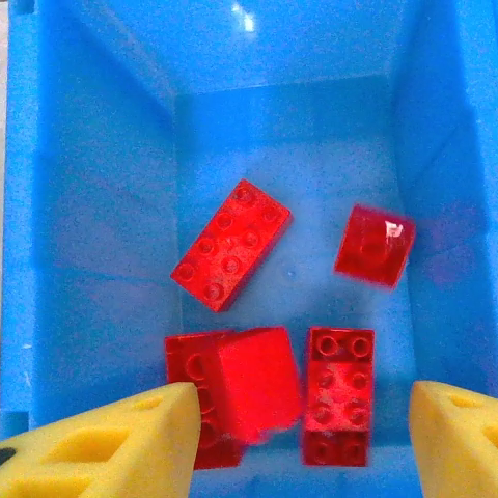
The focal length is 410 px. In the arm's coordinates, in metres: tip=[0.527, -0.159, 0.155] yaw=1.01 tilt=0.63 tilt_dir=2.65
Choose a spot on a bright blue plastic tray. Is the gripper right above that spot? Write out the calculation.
Bright blue plastic tray: at (462, 208)
Where the gripper would land: (312, 364)
Gap right in the image ~ 0.049 m
Gap up in the image ~ 0.053 m
Image right, in the arm's axes = (cos(yaw), sin(yaw)) = (cos(1.01), sin(1.01)) = (0.532, 0.847)
Image up, in the arm's axes = (-sin(yaw), cos(yaw)) = (-0.847, 0.532)
Move = gap right * image right + gap up * image up = 0.049 * (0.532, 0.847) + 0.053 * (-0.847, 0.532) = (-0.019, 0.070) m
New position = tip + move = (0.527, -0.159) + (-0.019, 0.070) = (0.508, -0.089) m
Distance to move = sqrt((-0.019)**2 + 0.070**2) = 0.073 m
Lined up (within 0.02 m)? 0.073 >= 0.02, so no
